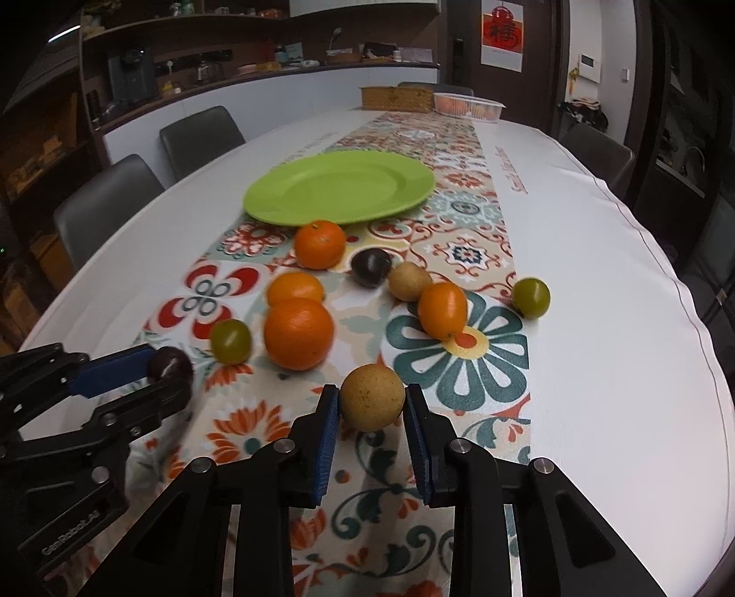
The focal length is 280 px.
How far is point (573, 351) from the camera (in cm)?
15.7
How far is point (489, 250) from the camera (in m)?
0.229
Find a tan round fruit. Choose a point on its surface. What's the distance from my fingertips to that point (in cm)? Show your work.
Where the fingertips would meet: at (374, 394), depth ≈ 12.9 cm
Tan round fruit: at (373, 392), depth ≈ 10.6 cm
Forward = object depth - fingertip depth = 10.6 - 12.9 = -2.3 cm
Right of the fingertips ≈ 0.0 cm
Down from the fingertips ≈ -0.7 cm
Distance = √(forward² + right² + down²) = √((-2.3)² + 0.0² + (-0.7)²) = 2.4 cm
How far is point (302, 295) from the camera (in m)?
0.164
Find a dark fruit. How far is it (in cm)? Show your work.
Location: (371, 264)
Edges: (360, 284), (378, 248)
Apparent size = √((378 - 360)² + (284 - 248)²) = 40 px
Real size ≈ 2.8 cm
Depth = focal length × real size / apparent size = 280 × 2.8 / 40 = 19.6 cm
